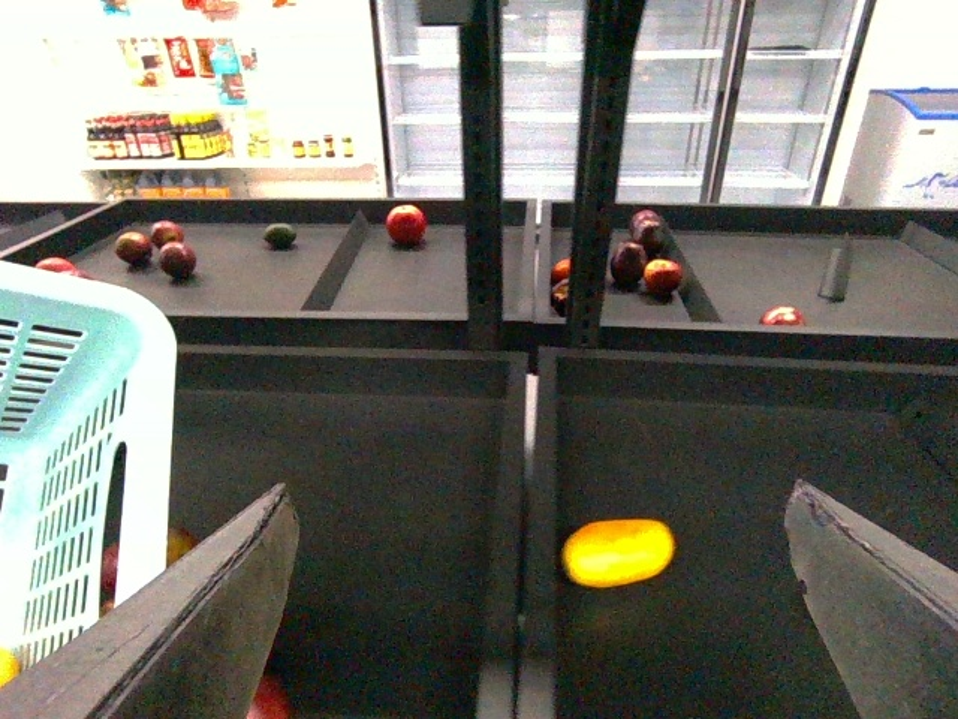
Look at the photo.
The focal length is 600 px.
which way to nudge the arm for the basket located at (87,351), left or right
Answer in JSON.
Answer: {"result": "left"}
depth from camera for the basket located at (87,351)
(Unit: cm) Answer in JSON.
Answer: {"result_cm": 34.7}
